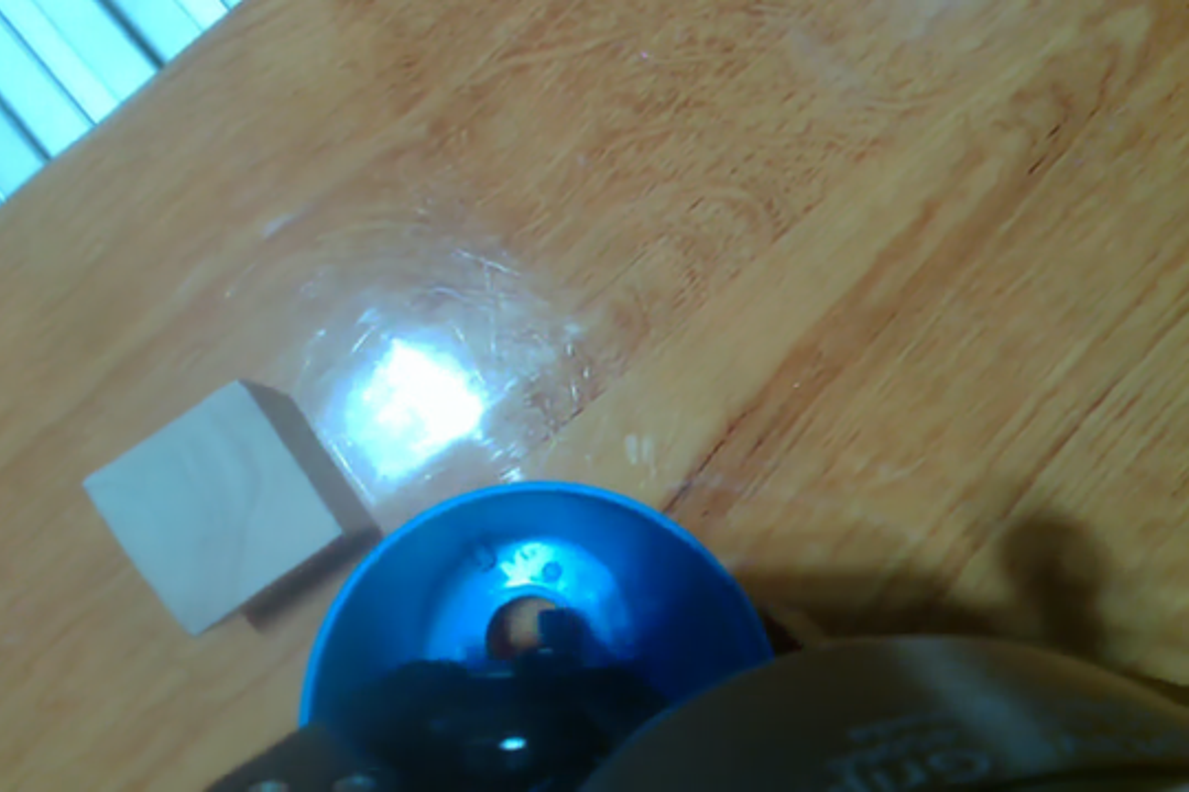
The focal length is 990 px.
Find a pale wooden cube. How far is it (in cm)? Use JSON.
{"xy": [227, 502], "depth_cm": 24.8}
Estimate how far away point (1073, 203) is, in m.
0.30
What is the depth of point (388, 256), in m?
0.31
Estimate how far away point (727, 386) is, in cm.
30.0
